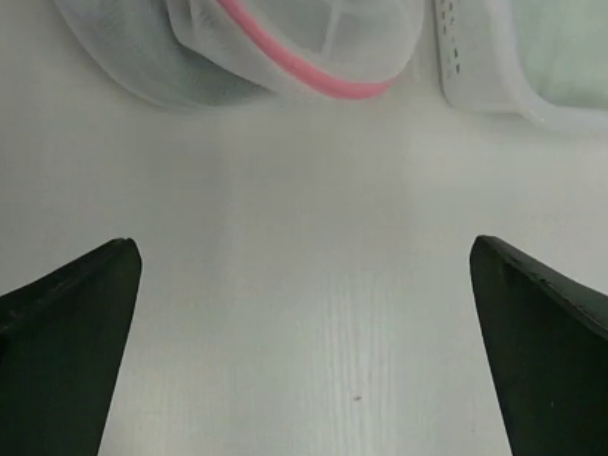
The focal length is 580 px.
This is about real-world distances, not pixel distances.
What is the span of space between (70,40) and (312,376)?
234 millimetres

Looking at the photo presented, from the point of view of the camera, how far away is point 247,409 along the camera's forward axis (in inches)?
13.02

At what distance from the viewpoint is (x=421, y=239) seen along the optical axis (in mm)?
381

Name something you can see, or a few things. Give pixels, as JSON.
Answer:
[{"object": "basket", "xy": [470, 45]}]

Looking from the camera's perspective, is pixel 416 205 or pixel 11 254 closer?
pixel 11 254

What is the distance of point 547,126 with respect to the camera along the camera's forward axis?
0.972 ft

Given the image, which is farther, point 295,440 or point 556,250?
point 556,250

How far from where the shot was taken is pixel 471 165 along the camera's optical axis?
0.401 meters

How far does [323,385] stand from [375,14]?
21.1cm

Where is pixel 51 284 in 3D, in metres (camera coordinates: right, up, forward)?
(-0.048, -0.011, 0.110)

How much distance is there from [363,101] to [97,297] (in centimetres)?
28.0

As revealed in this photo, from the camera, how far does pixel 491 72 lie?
0.963 feet

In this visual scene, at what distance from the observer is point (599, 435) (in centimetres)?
8.8

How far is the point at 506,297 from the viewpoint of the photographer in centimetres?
12.6

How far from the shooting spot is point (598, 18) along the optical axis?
399 mm

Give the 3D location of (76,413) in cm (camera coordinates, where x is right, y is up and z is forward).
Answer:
(-4.4, -3.5, 11.4)

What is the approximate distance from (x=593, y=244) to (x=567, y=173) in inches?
2.25

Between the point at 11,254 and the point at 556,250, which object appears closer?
the point at 11,254
